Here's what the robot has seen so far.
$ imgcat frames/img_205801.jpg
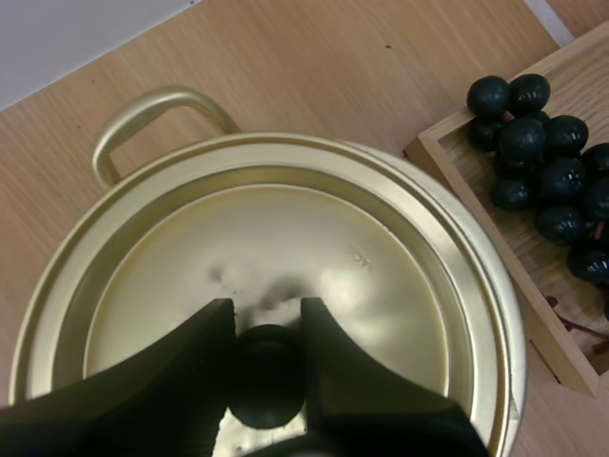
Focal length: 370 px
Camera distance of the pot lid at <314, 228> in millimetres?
142 mm from the camera.
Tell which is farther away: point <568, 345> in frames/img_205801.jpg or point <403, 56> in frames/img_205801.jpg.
I think point <403, 56> in frames/img_205801.jpg.
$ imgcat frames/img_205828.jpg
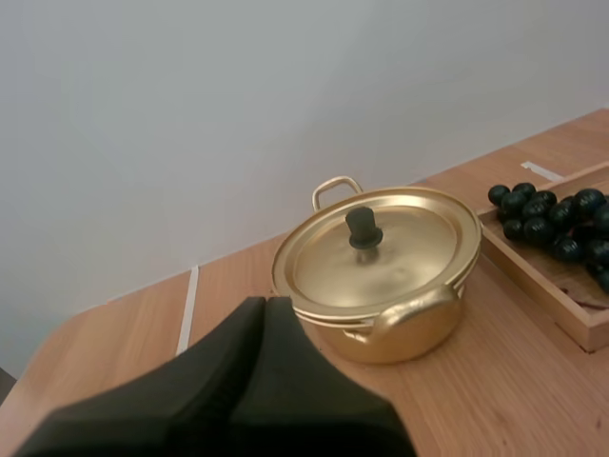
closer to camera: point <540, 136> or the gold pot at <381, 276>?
The gold pot at <381, 276>, it seems.
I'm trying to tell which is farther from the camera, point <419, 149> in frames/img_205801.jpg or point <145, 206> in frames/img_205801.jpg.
Point <419, 149> in frames/img_205801.jpg is further away.
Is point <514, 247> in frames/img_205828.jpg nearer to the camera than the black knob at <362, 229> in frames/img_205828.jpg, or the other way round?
The nearer one is the black knob at <362, 229> in frames/img_205828.jpg.
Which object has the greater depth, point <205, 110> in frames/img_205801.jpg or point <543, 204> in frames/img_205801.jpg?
It's point <543, 204> in frames/img_205801.jpg.
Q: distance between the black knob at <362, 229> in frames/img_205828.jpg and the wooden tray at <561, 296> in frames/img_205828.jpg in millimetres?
Best guess: 147 mm.
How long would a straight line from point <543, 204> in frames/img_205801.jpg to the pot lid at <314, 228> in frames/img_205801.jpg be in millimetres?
Just about 119 mm.
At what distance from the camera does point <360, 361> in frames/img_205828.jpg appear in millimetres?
About 290 mm.
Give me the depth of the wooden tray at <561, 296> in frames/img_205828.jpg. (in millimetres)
257 mm.
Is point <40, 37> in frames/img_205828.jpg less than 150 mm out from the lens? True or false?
false
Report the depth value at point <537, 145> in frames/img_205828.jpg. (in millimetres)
I'd estimate 487 mm.
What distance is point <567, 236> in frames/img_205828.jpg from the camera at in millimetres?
Estimated at 282 mm.
